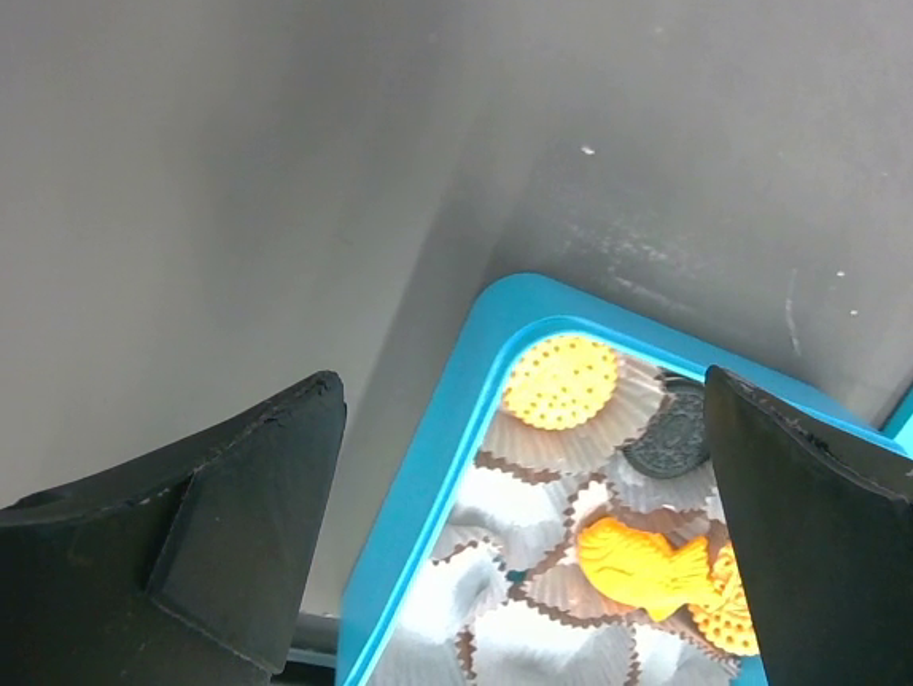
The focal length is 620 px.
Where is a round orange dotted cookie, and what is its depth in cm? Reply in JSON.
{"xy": [563, 379], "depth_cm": 24.2}
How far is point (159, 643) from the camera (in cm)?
7.6
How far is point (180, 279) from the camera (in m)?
0.215
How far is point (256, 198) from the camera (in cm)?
21.2
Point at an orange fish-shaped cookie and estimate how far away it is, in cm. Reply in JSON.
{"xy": [630, 565], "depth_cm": 26.2}
